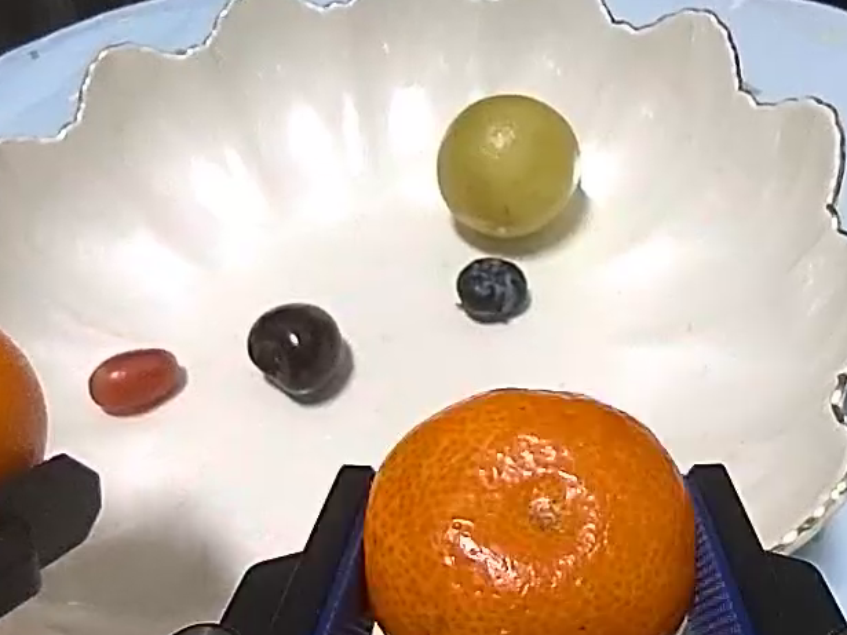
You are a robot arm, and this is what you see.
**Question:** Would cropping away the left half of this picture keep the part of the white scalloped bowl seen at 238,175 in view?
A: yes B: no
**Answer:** B

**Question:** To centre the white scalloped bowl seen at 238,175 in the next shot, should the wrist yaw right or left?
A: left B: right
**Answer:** A

